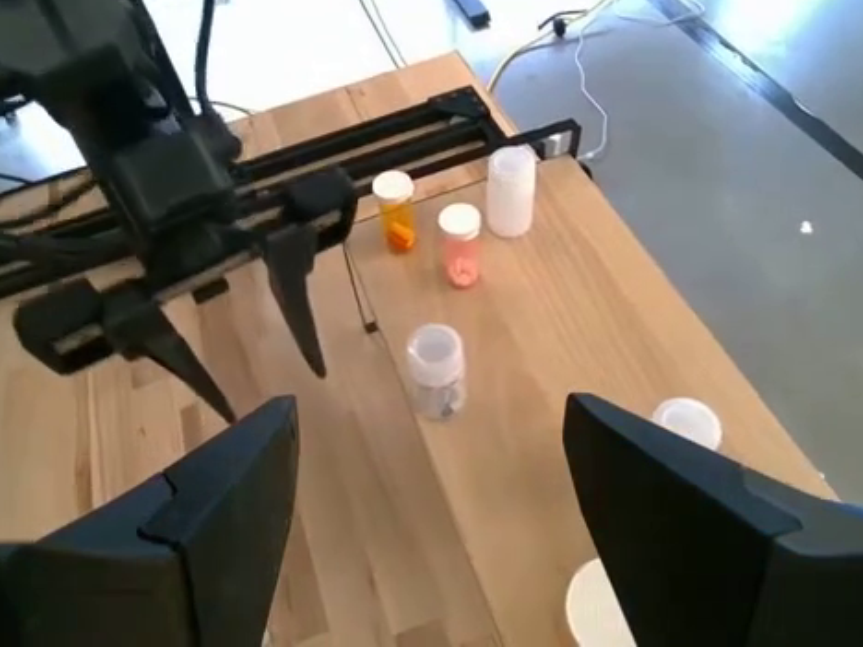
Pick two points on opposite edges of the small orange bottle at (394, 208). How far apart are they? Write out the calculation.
True size: about 5.9 cm
Opposite edges: (393, 172), (396, 251)
Apparent size = sqrt((396 - 393)^2 + (251 - 172)^2) = 79 px
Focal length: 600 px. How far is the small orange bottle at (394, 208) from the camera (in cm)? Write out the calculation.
Distance from the camera = focal length * true size / apparent size = 600 * 5.9 / 79 = 44.8 cm
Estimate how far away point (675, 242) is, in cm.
166.3
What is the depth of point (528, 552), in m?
0.323
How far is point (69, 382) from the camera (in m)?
0.597
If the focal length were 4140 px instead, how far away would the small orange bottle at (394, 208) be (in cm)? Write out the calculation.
Distance from the camera = focal length * true size / apparent size = 4140 * 5.9 / 79 = 309.2 cm
